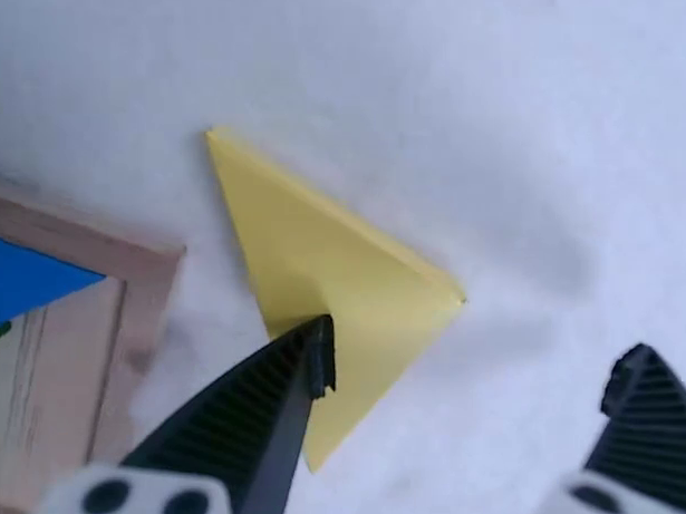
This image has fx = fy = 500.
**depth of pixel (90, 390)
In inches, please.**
roughly 5.2 inches

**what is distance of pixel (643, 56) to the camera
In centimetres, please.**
roughly 9.5 centimetres

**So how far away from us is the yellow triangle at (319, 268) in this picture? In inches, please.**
roughly 4.4 inches

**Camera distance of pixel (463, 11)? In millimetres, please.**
roughly 93 millimetres

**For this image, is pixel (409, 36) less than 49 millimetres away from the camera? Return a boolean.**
false

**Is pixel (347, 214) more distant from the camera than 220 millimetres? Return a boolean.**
false

